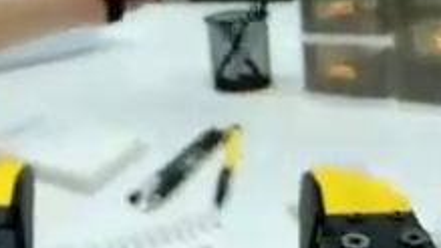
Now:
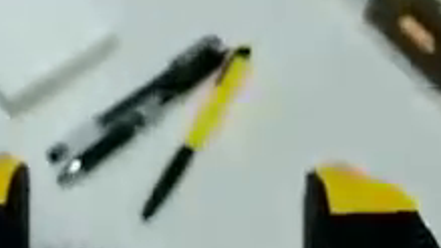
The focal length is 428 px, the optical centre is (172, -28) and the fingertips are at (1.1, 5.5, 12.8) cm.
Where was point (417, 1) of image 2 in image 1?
[332, 54]
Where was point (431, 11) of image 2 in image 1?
[343, 53]
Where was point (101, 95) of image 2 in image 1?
[152, 165]
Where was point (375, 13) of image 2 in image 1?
[311, 83]
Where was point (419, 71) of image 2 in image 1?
[357, 97]
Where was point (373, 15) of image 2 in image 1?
[310, 85]
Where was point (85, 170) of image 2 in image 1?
[161, 198]
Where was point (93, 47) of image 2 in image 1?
[131, 148]
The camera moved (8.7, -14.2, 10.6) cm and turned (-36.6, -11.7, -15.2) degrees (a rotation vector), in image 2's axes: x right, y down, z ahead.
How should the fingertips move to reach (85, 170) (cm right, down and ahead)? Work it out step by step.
Match in image 1: (161, 198)
Lens distortion: noticeable, but triangulation still works here
With the camera's turn undone = (161, 198) rotated by (36.6, 11.7, 15.2) degrees = (229, -90)
Disparity in y = -90 - 170 = -260 px
Pixels from centre = -90 - (-28) = -62 px
Depth = (focal length * move down - pixels from centre * move ahead) / disparity = (428 * (-14.2) - (-62) * 10.6) / (-260) = (-6077.6 - (-657.2)) / (-260) = -5420.4 / (-260) = 20.8 cm
Right of the camera ~ -4.7 cm
Down from the camera ~ 10.6 cm
Offset = (right, down, depth) - fingertips = (-4.7, 10.6, 20.8) - (1.1, 5.5, 12.8) = (-5.8, 5.1, 8.0) cm
Would the fingertips close on that exact spot? no
